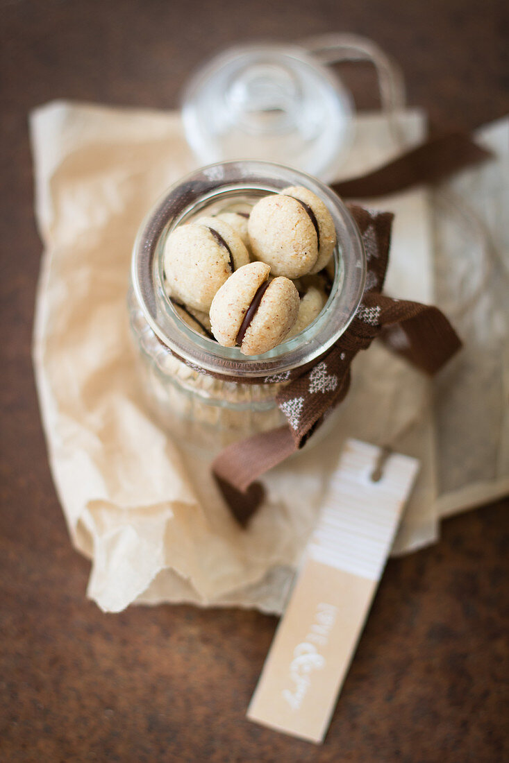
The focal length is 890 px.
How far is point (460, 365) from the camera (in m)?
0.416
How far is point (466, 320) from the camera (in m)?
0.422
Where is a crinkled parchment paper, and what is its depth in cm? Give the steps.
Location: (111, 418)
Endpoints: (84, 105), (275, 609)
Span in pixels = √((275 − 84)² + (609 − 105)²) = 539 px
Actual span ≈ 24.3 cm
Distance from the camera = focal length × actual span ÷ span in pixels = 890 × 24.3 ÷ 539 = 40.1 cm
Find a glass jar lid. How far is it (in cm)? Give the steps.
Location: (269, 109)
Endpoints: (185, 96), (351, 122)
Span in pixels = √((351 − 185)² + (122 − 96)²) = 168 px
Actual span ≈ 8.1 cm
Distance from the camera = focal length × actual span ÷ span in pixels = 890 × 8.1 ÷ 168 = 42.9 cm
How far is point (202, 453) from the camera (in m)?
0.396
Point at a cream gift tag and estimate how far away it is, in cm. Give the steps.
Location: (332, 593)
Endpoints: (282, 730), (380, 451)
Span in pixels = √((380 − 282)² + (730 − 451)²) = 296 px
Actual span ≈ 12.7 cm
Distance from the camera = focal length × actual span ÷ span in pixels = 890 × 12.7 ÷ 296 = 38.2 cm
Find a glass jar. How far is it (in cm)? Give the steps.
Location: (202, 356)
Endpoints: (192, 444), (268, 163)
Span in pixels = √((268 − 192)² + (444 − 163)²) = 291 px
Actual span ≈ 10.9 cm
Distance from the camera = focal length × actual span ÷ span in pixels = 890 × 10.9 ÷ 291 = 33.3 cm
